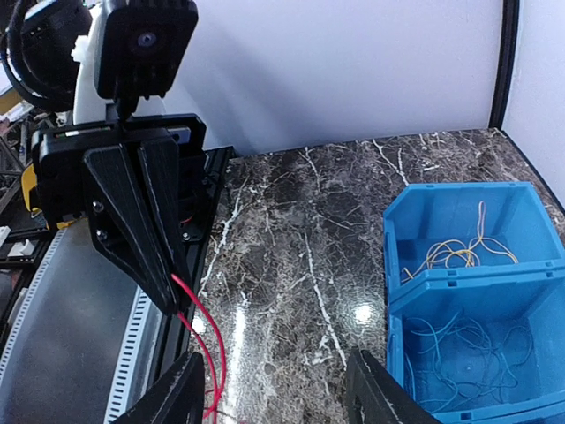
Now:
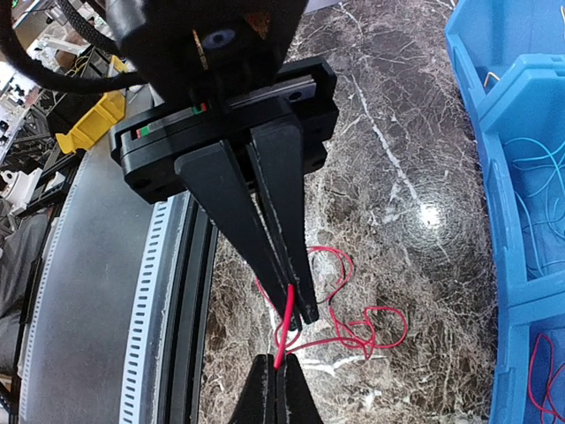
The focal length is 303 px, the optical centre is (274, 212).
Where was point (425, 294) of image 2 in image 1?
[337, 414]
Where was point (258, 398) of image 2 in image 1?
on the gripper
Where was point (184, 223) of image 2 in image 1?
[157, 337]
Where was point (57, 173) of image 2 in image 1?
[27, 241]
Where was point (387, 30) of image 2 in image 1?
[340, 190]
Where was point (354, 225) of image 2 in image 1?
[291, 363]
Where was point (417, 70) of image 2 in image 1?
[357, 237]
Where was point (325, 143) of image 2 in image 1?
[276, 294]
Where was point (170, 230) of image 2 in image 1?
[145, 340]
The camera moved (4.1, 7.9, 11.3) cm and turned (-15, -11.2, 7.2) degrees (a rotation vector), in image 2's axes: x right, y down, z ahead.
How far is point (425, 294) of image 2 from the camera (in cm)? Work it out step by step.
Match in image 1: (337, 414)
Lens distortion: too large to triangulate
Depth ≈ 22.3 cm
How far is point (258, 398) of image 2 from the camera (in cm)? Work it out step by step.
Match in image 1: it moves with the camera, so can't triangulate
Depth ≈ 6.7 cm
